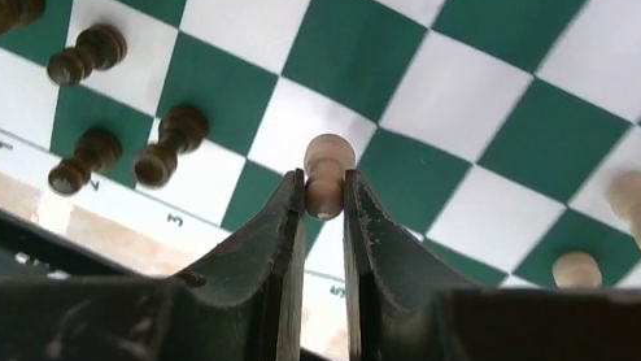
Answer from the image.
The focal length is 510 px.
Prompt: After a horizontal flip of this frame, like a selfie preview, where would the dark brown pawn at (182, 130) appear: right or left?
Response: Right.

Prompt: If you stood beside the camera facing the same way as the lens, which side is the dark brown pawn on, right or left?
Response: Left.

